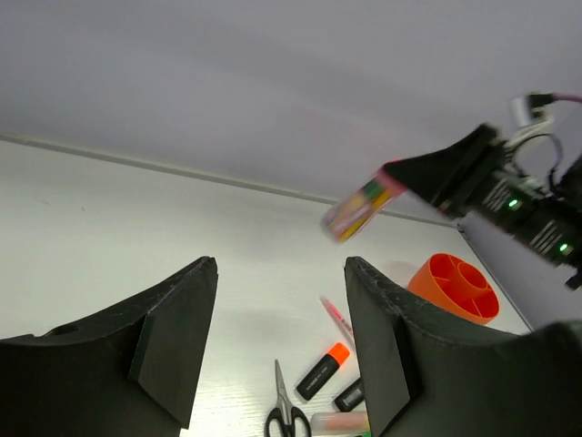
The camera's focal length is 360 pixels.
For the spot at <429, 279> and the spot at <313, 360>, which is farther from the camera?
spot at <429, 279>

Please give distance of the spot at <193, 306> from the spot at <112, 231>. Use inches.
19.2

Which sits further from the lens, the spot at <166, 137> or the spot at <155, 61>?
spot at <166, 137>

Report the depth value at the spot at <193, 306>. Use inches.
4.5

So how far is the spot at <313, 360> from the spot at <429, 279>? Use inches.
10.4

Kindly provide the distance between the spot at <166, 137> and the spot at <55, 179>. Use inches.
8.4

